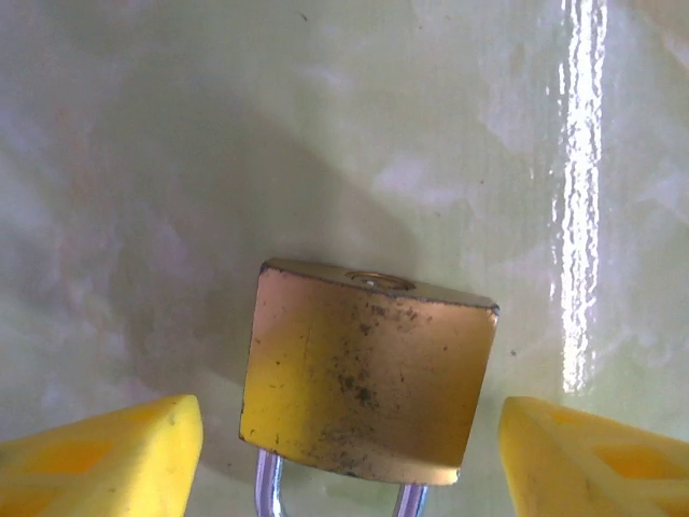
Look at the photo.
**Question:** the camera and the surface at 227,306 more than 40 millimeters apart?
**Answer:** Yes

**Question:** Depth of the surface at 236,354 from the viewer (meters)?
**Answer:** 0.102 meters

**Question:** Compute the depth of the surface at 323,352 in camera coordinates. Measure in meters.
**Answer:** 0.081 meters

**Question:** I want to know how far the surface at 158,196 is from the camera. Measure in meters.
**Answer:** 0.097 meters

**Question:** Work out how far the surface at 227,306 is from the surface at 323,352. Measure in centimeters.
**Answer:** 3.1 centimeters

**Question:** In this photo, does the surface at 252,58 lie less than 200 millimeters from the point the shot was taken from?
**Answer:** Yes

